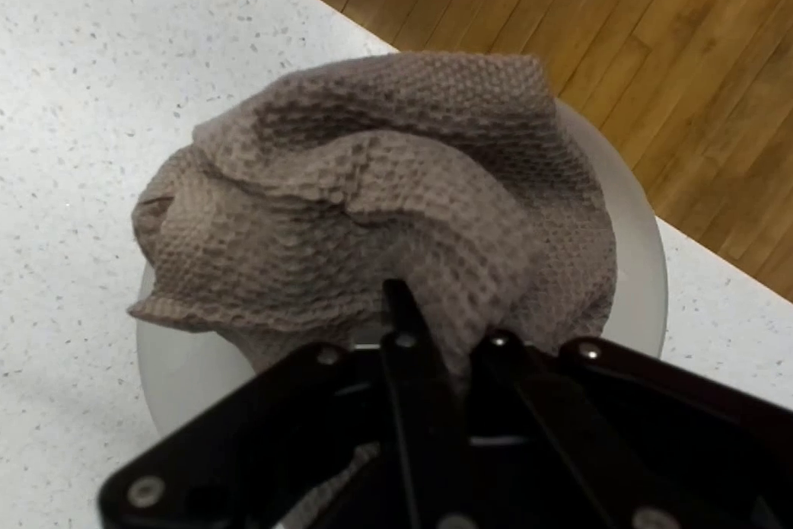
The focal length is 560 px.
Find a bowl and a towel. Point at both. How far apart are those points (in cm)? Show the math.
Bowl: at (642, 277), depth: about 24.9 cm
Towel: at (314, 216), depth: about 15.4 cm
Offset across the image: about 14.7 cm
Depth offset = 24.9 - 15.4 = 9.5 cm
Distance = sqrt(offset across the image^2 + depth offset^2) = sqrt(14.7^2 + 9.5^2) = 17.5 cm
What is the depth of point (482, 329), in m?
0.135
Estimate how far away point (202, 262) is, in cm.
16.3
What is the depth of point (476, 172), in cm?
15.3
